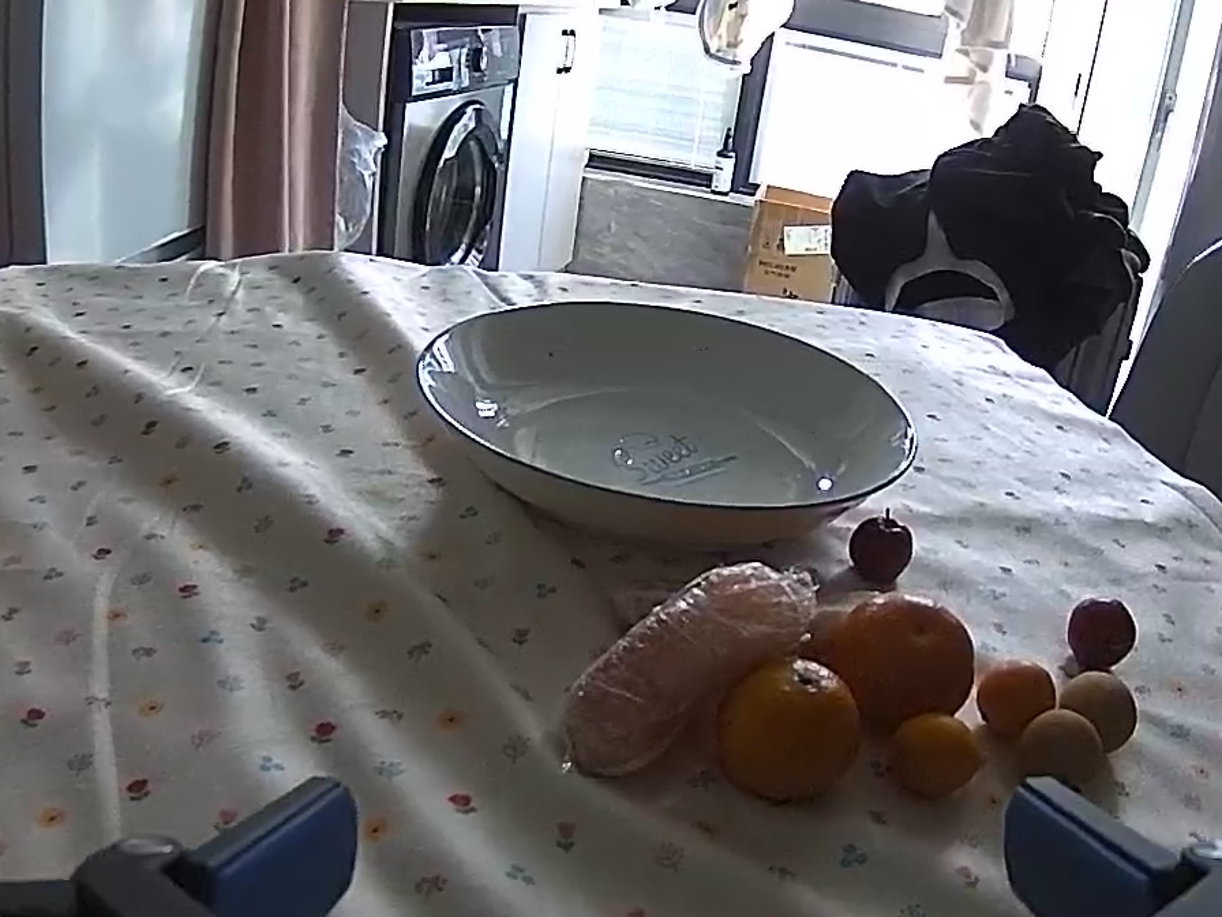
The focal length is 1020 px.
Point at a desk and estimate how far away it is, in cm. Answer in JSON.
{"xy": [14, 511], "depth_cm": 31.9}
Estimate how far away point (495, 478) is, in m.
0.362
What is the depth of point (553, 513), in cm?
35.8
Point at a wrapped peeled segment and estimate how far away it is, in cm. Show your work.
Pixel: (682, 661)
Edges: (566, 751), (799, 573)
Apparent size = √((799 − 566)² + (751 − 573)²) = 293 px
Physical size ≈ 8.1 cm
Depth = focal length × physical size / apparent size = 1020 × 8.1 / 293 = 28.2 cm
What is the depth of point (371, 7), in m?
1.480
